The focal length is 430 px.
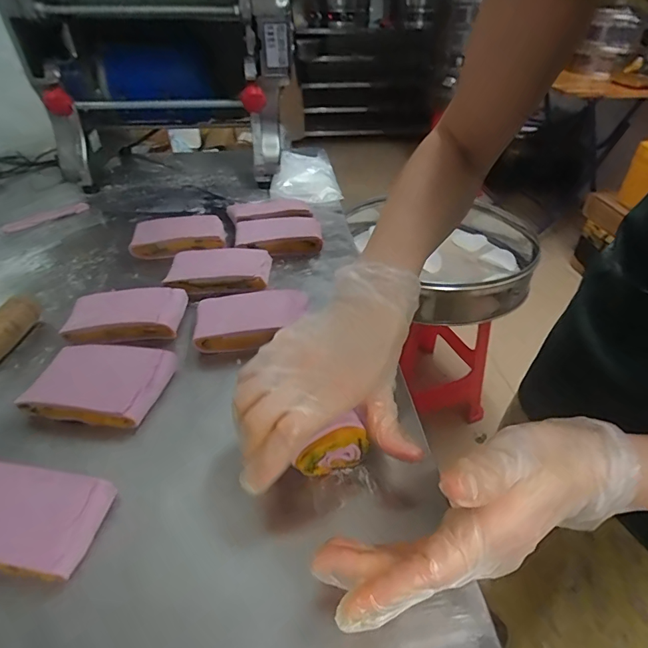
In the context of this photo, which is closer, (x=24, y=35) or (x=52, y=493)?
(x=52, y=493)

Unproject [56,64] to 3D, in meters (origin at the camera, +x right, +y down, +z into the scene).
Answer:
(-0.381, -0.370, 0.617)

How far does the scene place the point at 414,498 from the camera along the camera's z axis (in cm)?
32.1

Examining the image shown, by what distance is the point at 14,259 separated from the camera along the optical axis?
0.534 meters

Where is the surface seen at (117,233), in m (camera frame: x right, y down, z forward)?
(-0.285, -0.124, 0.596)

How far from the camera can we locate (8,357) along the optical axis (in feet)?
1.295

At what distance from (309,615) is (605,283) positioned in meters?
0.463

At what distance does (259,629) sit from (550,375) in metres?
0.458

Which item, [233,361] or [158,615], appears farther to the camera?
[233,361]

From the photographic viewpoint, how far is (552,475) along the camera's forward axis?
215 millimetres

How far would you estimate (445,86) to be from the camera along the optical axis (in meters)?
2.249

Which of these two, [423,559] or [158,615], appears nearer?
[423,559]

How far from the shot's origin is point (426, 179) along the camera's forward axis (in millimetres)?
381

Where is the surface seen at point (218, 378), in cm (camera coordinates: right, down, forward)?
(-9.4, 4.8, 38.5)

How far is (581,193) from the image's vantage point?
2.019m

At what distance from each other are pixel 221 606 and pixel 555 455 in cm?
21.3

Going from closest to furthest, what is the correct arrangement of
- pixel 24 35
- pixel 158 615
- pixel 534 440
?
1. pixel 534 440
2. pixel 158 615
3. pixel 24 35

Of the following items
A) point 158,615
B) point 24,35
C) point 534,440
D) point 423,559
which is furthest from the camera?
point 24,35

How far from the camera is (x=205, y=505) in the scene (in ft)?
0.987

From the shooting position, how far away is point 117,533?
0.273m

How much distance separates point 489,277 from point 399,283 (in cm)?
86.6

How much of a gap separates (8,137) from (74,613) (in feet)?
3.197

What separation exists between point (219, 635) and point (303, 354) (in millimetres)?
172
